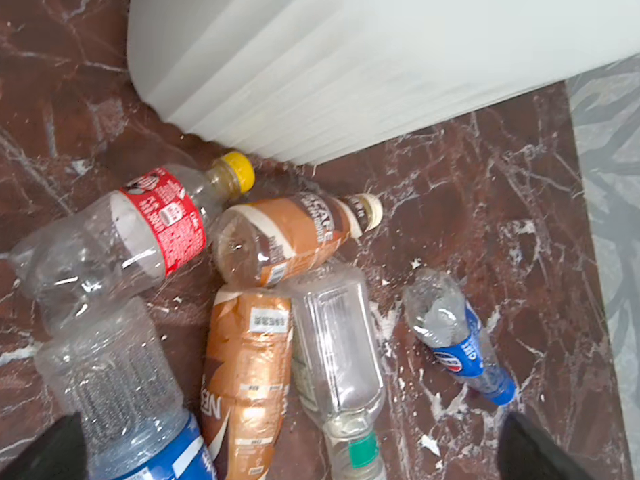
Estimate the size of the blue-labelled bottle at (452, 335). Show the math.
Physical size ≈ 15.4 cm
Edge pixels: (416, 276), (494, 403)
Apparent size = √((494 - 416)² + (403 - 276)²) = 149 px
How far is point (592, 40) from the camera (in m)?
0.19
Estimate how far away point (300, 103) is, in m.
0.27
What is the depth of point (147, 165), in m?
0.34
